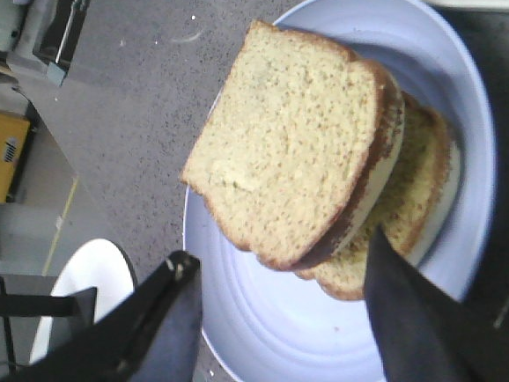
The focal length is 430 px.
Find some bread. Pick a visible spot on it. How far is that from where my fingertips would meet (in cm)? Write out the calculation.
Where the fingertips would meet: pixel (282, 279), depth ≈ 11.7 cm
Bread: pixel (290, 162), depth ≈ 20.1 cm
Ahead = object depth - fingertip depth = 20.1 - 11.7 = 8.4 cm
Right of the fingertips ≈ 0.6 cm
Down from the fingertips ≈ -3.1 cm
Straight-line distance = √(ahead² + right² + down²) = √(8.4² + 0.6² + (-3.1)²) = 9.0 cm
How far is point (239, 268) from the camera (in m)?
0.30
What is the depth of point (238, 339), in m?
0.27
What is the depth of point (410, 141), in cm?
19.0
